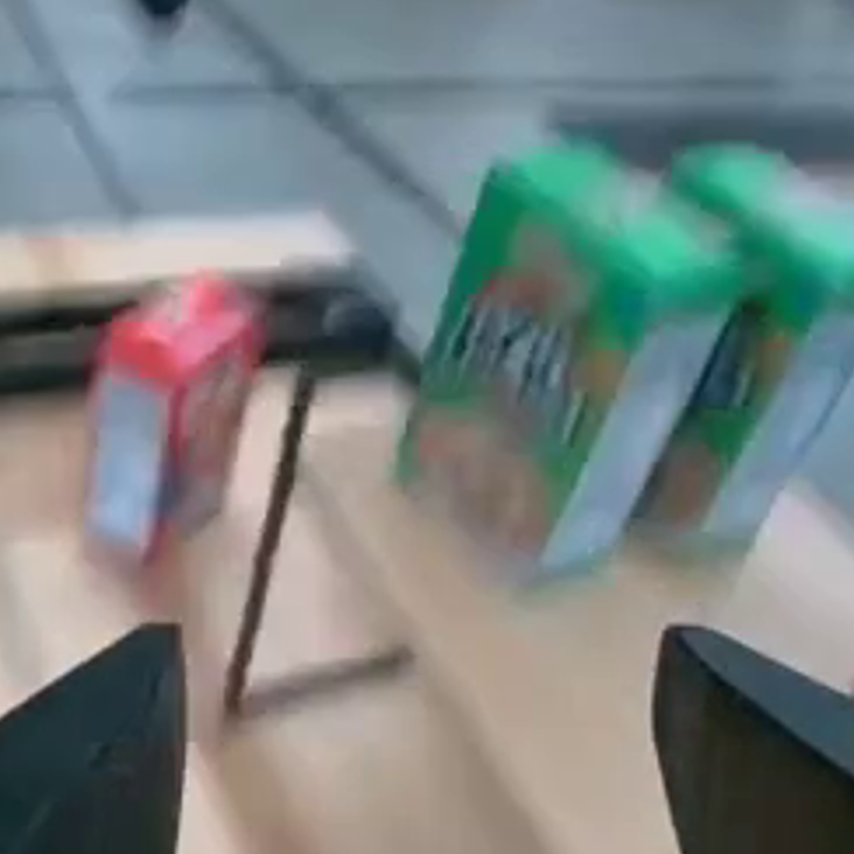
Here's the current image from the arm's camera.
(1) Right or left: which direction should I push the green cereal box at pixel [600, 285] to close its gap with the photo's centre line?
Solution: Left
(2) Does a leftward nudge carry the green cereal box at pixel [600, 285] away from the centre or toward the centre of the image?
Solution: Toward the centre
